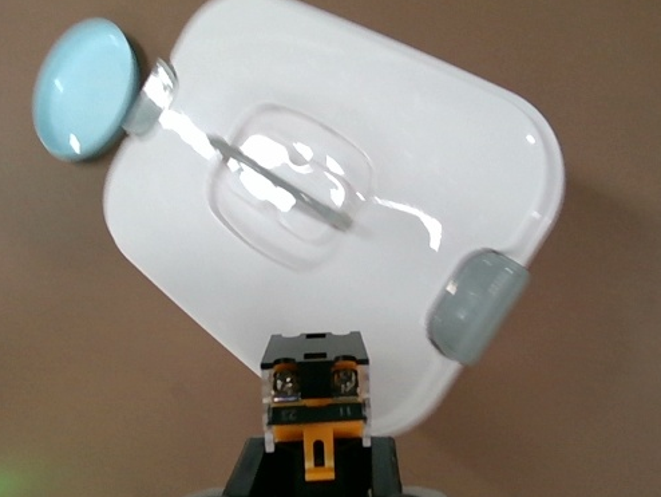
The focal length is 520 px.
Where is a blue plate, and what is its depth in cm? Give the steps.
Location: (84, 94)
Edge pixels: (58, 158), (110, 22)
Span in pixels = √((110 − 58)² + (158 − 22)²) = 146 px
Real span ≈ 18.6 cm
Distance = focal length × real span ÷ span in pixels = 520 × 18.6 ÷ 146 = 66.2 cm
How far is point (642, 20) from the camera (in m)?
0.421
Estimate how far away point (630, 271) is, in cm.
40.2
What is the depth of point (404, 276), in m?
0.316
